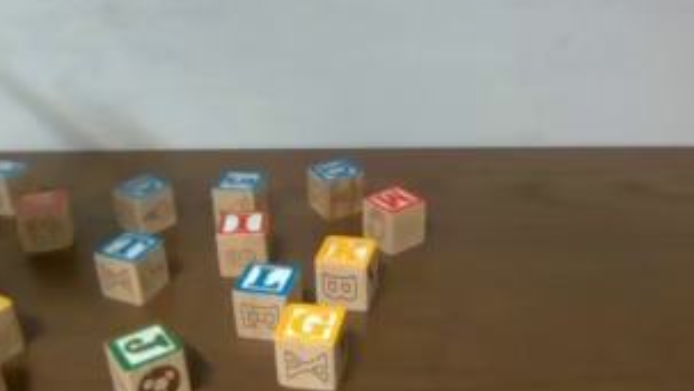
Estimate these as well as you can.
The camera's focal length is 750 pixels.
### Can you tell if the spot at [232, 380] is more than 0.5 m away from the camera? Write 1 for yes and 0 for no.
0

